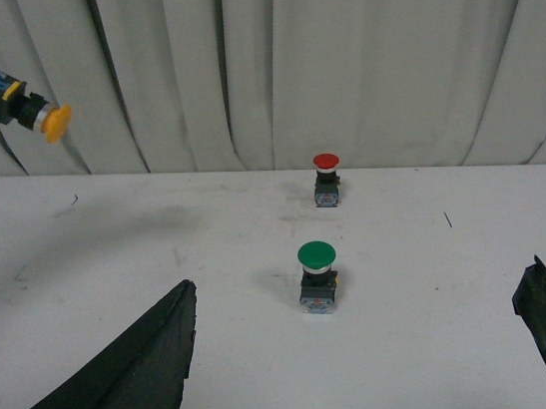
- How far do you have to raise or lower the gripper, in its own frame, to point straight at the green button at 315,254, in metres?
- down by 0.182 m
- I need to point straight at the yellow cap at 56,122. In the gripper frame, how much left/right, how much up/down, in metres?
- left by 0.233 m / down by 0.050 m
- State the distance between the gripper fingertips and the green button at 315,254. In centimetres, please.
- about 29.7 cm
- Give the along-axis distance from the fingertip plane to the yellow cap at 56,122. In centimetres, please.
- about 25.4 cm
